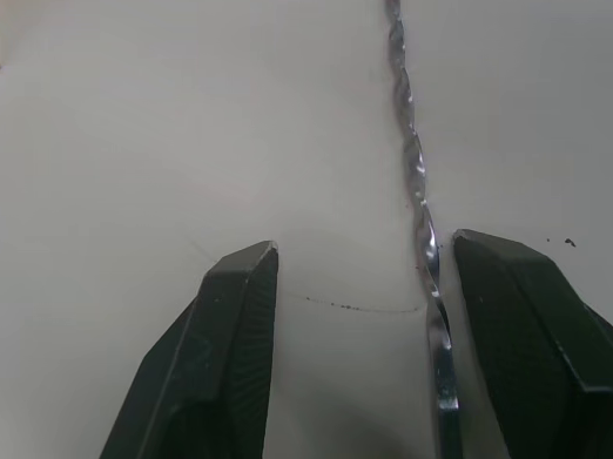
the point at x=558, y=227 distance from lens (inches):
3.7
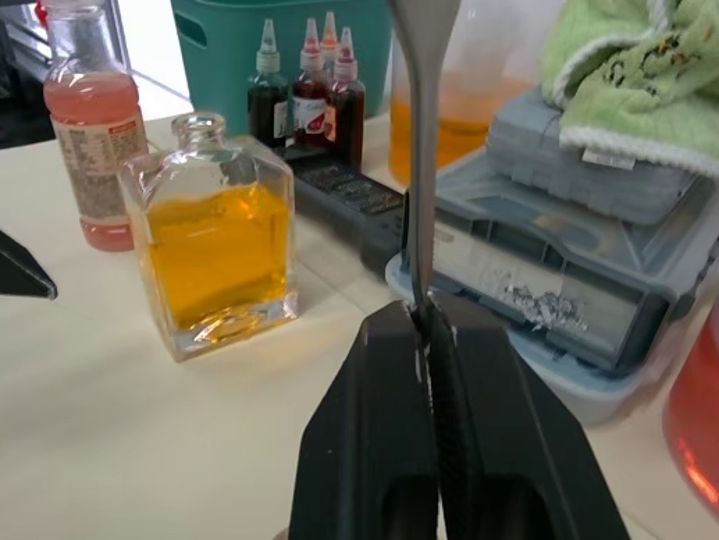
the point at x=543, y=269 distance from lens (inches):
12.0
